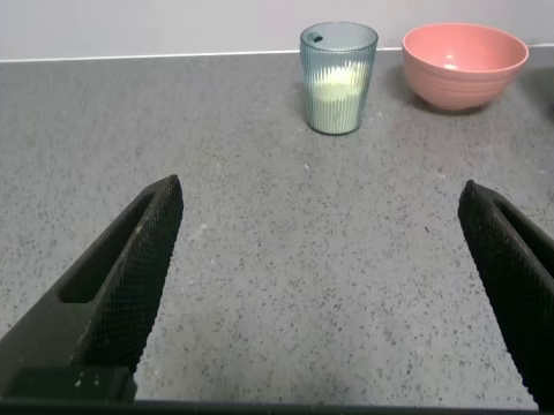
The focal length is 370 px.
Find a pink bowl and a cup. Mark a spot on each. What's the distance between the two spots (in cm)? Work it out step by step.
Pink bowl: at (464, 58), depth ≈ 50.9 cm
Cup: at (338, 91), depth ≈ 41.1 cm
Difference in the image plane ≈ 20.2 cm
Depth difference = 50.9 - 41.1 = 9.8 cm
Distance = √(difference in the image plane² + depth difference²) = √(20.2² + 9.8²) = 22.5 cm
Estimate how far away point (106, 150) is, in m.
0.455
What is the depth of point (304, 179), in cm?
40.3
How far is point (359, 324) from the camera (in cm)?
28.3
